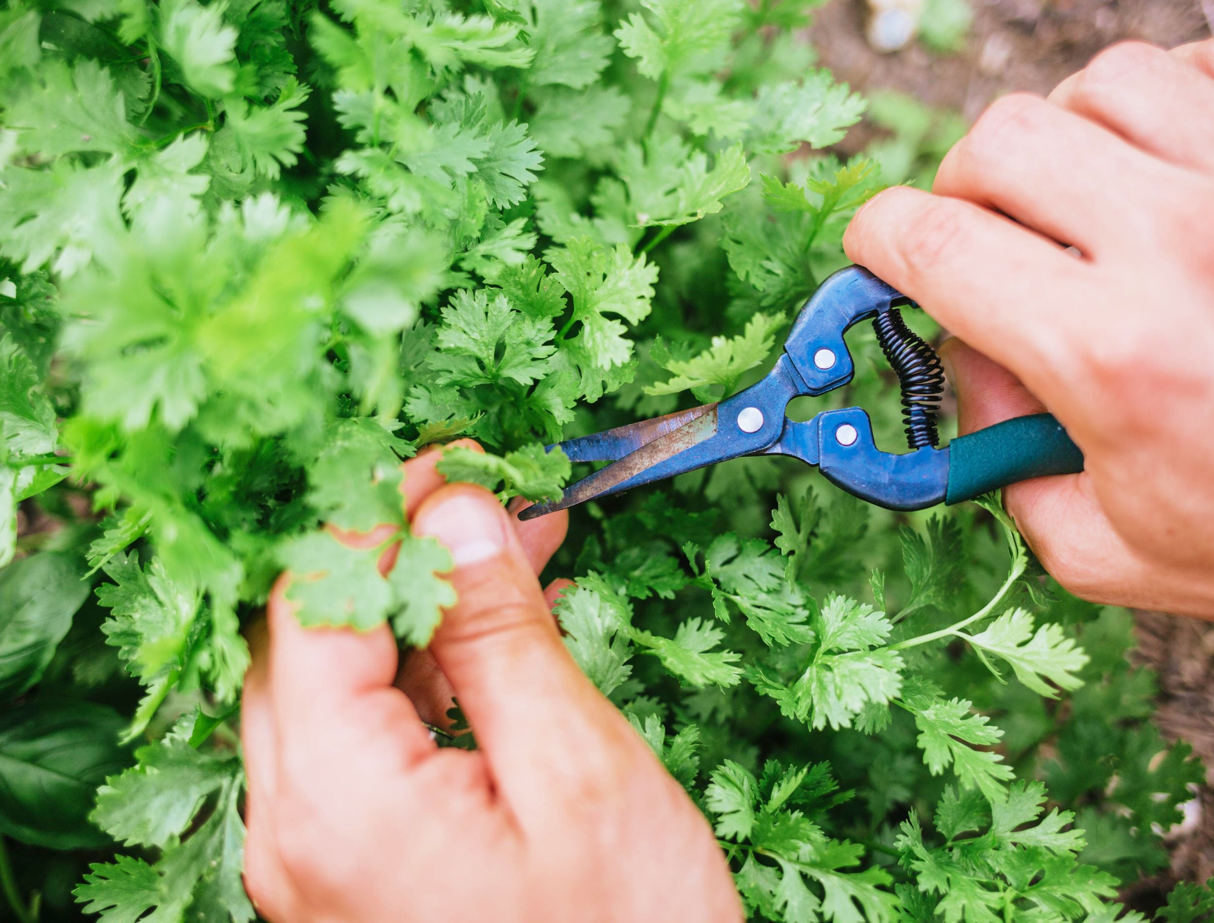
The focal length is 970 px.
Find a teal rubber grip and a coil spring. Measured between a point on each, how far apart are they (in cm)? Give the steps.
Teal rubber grip: pixel (1009, 455), depth ≈ 19.9 cm
Coil spring: pixel (913, 377), depth ≈ 20.1 cm
Offset in the image plane ≈ 2.5 cm
Depth offset = 20.1 − 19.9 = 0.2 cm
Straight-line distance = √(offset in the image plane² + depth offset²) = √(2.5² + 0.2²) = 2.5 cm
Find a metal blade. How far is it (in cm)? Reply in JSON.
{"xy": [693, 441], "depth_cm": 21.0}
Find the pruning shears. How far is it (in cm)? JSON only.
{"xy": [831, 431], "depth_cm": 20.9}
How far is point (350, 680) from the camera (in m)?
0.160
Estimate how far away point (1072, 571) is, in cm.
20.9
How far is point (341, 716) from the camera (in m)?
0.156
